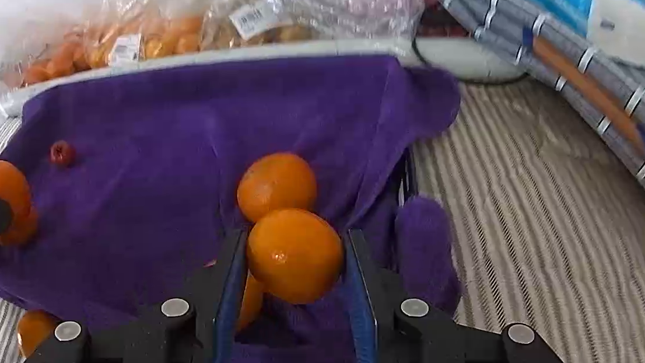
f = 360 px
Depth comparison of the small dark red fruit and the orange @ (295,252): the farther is the small dark red fruit.
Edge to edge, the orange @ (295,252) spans 31 millimetres.
